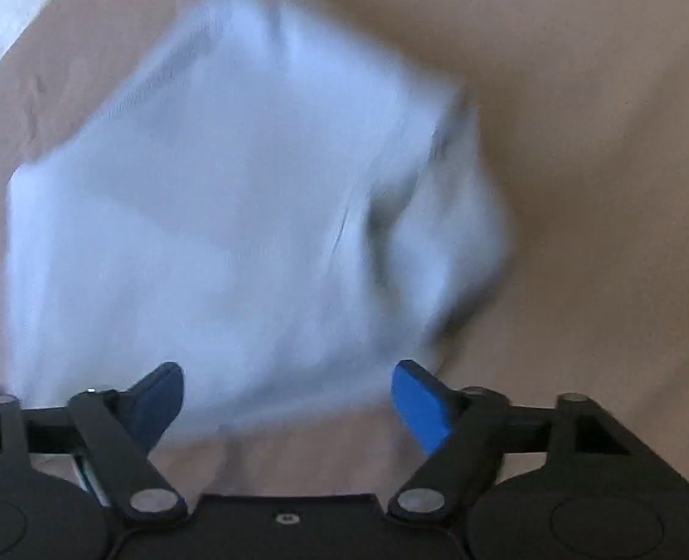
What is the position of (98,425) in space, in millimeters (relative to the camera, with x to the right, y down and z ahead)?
(-47, 29, 73)

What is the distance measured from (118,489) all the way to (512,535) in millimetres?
57

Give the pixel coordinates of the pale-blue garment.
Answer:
(231, 210)

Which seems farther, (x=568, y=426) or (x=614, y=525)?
(x=568, y=426)

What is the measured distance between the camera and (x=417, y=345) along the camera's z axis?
195 millimetres

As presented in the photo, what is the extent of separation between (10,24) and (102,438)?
1.082 metres

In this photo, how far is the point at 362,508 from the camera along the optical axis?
5.9cm

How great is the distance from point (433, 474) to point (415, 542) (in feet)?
0.052

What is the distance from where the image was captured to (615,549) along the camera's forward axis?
0.143 feet

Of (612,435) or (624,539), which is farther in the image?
(612,435)

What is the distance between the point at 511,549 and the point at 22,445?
0.260 feet

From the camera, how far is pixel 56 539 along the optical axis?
41mm

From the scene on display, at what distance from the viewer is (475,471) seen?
6.8cm

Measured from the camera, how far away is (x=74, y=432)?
7.3 cm

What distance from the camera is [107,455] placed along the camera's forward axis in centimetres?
6.4

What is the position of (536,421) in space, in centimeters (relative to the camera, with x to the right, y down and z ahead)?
(4.1, 3.0, 8.5)

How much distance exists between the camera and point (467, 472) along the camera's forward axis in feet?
0.218
